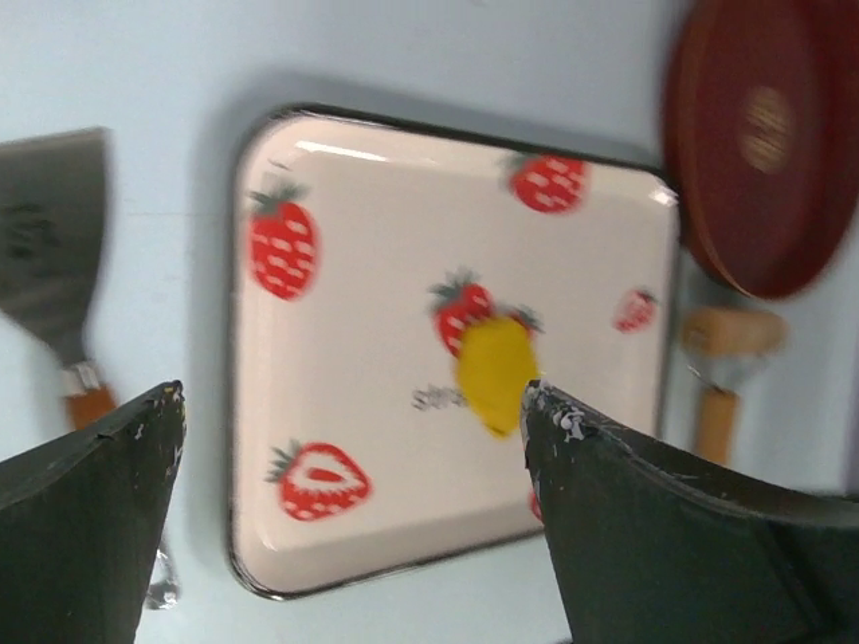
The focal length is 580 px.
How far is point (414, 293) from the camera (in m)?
0.351
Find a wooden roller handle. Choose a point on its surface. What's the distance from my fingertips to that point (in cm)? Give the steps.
Where the fingertips would meet: at (350, 397), depth ≈ 14.9 cm
Wooden roller handle: at (722, 332), depth ≈ 45.3 cm
Forward = object depth − fingertip depth = 45.3 − 14.9 = 30.4 cm
Right of the fingertips ≈ 29.1 cm
Down from the fingertips ≈ -1.2 cm
Total distance = √(forward² + right² + down²) = √(30.4² + 29.1² + (-1.2)²) = 42.1 cm
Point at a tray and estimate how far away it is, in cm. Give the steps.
Location: (418, 234)
Opposite edges: (452, 552), (457, 134)
Apparent size = √((457 − 452)² + (552 − 134)²) = 418 px
Actual size ≈ 26.8 cm
Distance = focal length × actual size ÷ apparent size = 580 × 26.8 ÷ 418 = 37.2 cm
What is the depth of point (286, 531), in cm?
32.5
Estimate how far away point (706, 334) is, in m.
0.461
